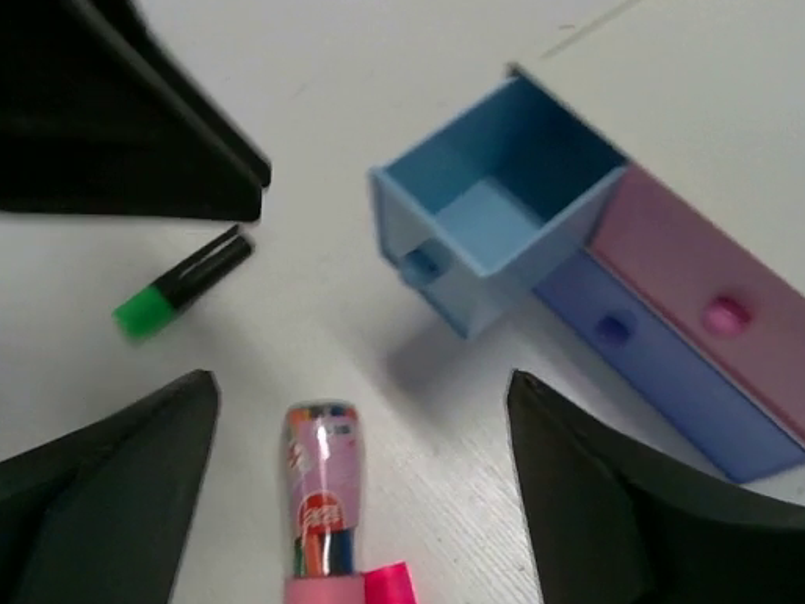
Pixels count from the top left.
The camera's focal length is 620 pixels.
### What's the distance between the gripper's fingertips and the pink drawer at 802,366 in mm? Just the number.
216

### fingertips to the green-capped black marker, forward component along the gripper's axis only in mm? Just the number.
181

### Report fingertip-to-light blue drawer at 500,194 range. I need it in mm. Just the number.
224

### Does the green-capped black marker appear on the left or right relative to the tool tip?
left

